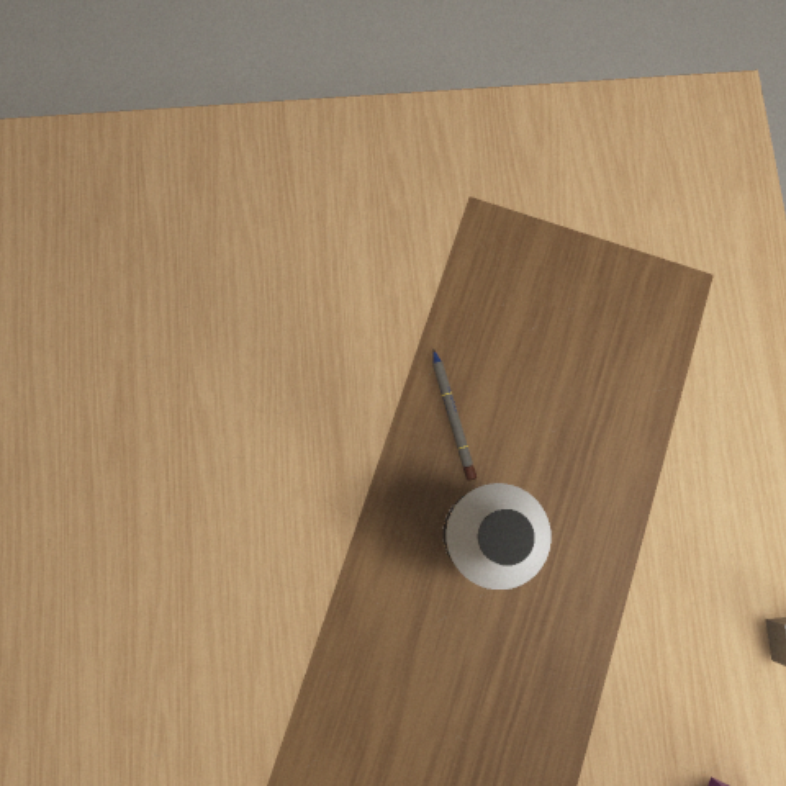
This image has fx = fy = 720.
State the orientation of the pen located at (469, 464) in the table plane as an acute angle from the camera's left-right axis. 74 deg
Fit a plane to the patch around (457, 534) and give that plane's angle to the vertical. 34 deg
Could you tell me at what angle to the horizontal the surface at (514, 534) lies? 0 deg
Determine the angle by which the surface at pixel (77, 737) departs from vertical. 90 deg
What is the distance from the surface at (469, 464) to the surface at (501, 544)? 14 centimeters
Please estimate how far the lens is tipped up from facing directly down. 11 deg
